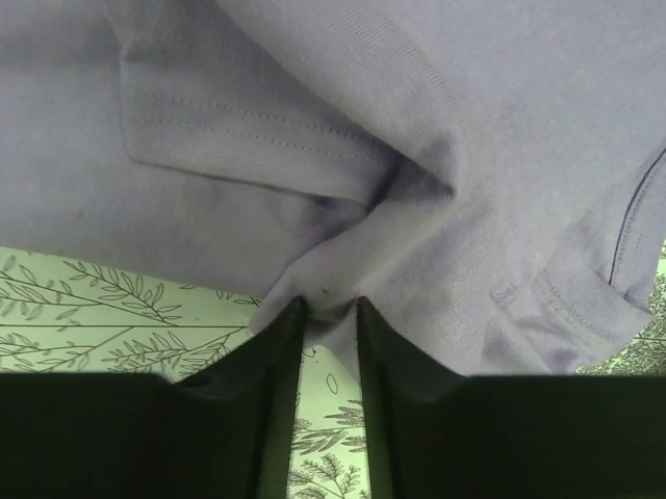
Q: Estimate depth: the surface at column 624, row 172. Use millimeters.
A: That's 164 millimeters.
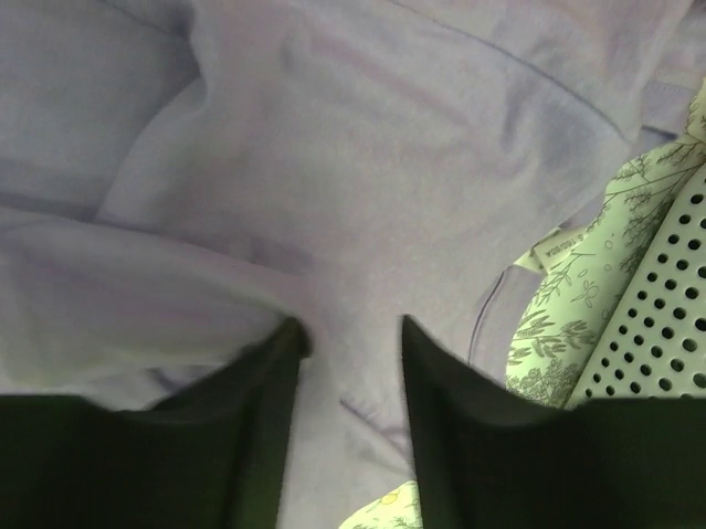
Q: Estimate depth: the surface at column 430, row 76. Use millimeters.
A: That's 168 millimeters.
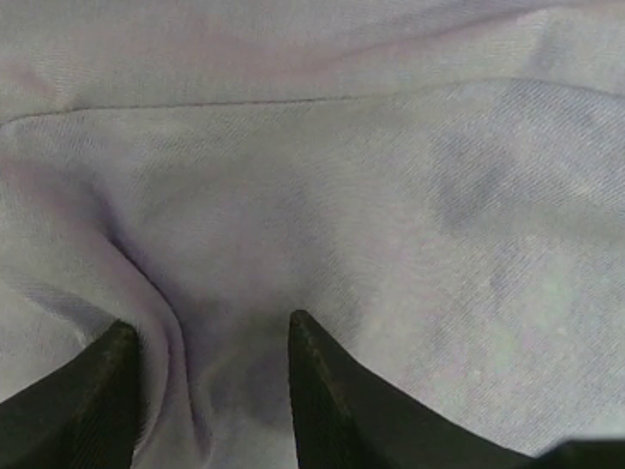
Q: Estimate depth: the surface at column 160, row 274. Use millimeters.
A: That's 151 millimeters.
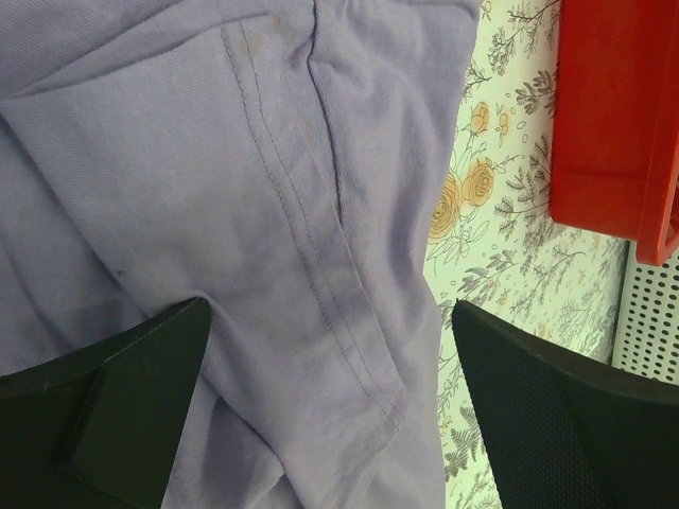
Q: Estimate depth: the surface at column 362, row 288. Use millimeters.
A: That's 188 millimeters.
